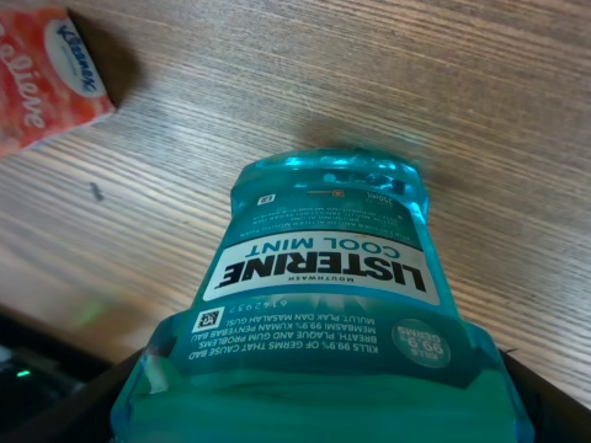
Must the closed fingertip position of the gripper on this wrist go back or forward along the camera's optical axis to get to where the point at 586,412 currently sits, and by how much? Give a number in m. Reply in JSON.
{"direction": "back", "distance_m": 0.034}

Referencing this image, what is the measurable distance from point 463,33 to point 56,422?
0.511ft

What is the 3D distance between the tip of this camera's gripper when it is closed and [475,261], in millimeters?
118

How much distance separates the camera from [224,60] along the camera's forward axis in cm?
17.7

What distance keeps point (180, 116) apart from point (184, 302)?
0.137 m

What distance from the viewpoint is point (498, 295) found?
187mm

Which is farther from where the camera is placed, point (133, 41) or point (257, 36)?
point (133, 41)

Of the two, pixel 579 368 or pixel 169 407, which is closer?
pixel 169 407

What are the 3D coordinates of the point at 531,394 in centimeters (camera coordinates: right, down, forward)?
(4.3, 3.1, 6.9)

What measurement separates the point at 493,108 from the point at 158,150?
0.164m

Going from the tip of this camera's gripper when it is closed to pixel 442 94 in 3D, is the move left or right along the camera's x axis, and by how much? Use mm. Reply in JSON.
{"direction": "right", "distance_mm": 51}

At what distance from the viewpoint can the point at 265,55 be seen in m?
0.169

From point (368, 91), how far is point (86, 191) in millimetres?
190

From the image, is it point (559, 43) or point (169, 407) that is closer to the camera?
point (169, 407)

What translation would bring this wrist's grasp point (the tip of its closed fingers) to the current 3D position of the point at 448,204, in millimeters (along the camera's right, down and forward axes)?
(62, -42, 78)

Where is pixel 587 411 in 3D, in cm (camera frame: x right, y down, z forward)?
(4.8, 3.1, 6.2)

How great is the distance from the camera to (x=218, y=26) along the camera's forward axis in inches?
6.68

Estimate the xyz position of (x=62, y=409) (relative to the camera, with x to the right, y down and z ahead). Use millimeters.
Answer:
(-38, 31, 67)

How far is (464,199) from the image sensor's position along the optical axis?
6.63 inches

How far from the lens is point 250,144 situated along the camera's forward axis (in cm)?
19.4

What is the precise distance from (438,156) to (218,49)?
105 millimetres

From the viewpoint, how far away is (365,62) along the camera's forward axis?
15.5 cm

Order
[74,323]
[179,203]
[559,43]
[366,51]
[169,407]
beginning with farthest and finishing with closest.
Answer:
1. [74,323]
2. [179,203]
3. [366,51]
4. [559,43]
5. [169,407]

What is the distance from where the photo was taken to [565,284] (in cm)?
17.1

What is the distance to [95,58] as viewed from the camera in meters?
0.202

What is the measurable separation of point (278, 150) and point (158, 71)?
0.068 meters

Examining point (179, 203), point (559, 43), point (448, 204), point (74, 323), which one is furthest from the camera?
point (74, 323)
